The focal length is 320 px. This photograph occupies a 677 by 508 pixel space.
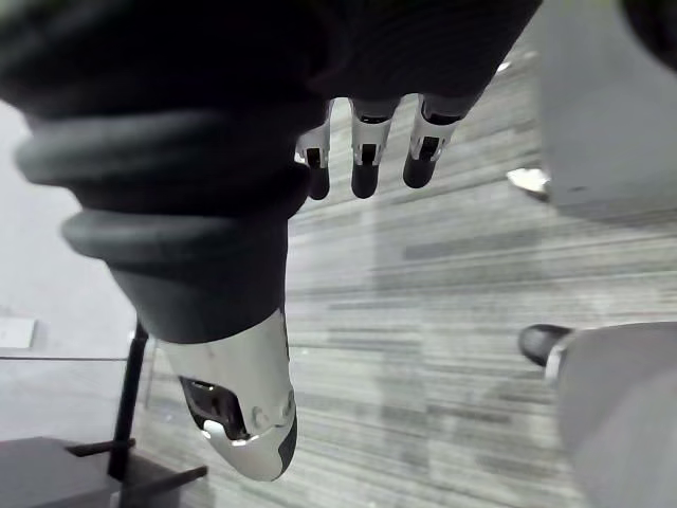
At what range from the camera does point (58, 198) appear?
1.028 meters

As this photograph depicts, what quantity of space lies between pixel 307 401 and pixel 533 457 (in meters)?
0.420

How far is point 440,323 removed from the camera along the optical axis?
0.583 metres

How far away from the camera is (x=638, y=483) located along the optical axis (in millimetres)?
132

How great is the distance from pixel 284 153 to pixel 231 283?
2.3 centimetres

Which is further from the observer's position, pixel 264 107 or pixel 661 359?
pixel 661 359

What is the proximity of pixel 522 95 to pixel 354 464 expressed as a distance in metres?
0.766

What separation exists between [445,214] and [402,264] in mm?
128

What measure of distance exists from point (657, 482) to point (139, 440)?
1253mm

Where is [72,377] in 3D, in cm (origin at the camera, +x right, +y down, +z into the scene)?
(-80.0, 34.3, 98.2)

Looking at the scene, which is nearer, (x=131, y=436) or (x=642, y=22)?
(x=642, y=22)

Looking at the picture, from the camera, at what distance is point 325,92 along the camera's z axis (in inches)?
2.17

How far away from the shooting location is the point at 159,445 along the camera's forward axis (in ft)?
3.110

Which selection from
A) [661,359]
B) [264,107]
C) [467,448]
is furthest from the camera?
[467,448]

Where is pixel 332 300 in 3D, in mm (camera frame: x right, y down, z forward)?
(5, 76, 722)

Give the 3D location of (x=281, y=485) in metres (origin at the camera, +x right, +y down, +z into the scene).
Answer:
(-0.106, 0.474, 0.690)

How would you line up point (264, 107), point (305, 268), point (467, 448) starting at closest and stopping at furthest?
point (264, 107) → point (467, 448) → point (305, 268)

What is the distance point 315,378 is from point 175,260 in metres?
0.698

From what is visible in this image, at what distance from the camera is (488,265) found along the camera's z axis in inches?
22.27

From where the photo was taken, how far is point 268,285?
57 millimetres

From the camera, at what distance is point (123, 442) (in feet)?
3.351

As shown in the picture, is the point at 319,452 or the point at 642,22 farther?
the point at 319,452

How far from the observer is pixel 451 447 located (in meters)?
0.529
